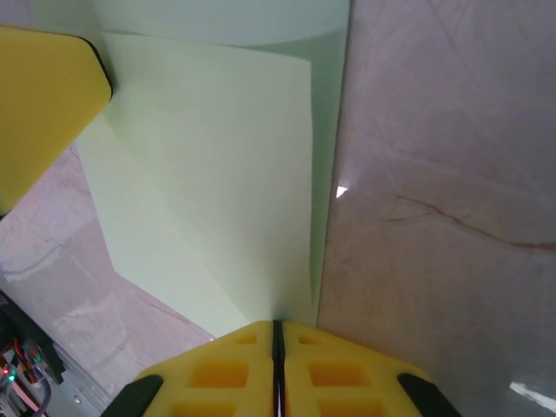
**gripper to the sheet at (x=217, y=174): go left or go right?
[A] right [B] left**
B

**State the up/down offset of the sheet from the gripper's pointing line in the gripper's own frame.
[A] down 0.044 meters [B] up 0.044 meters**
B

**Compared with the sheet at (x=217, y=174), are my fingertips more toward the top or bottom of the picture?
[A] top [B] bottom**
B

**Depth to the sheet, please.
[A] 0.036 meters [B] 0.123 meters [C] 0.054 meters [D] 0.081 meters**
D

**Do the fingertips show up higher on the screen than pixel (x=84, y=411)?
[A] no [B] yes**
B

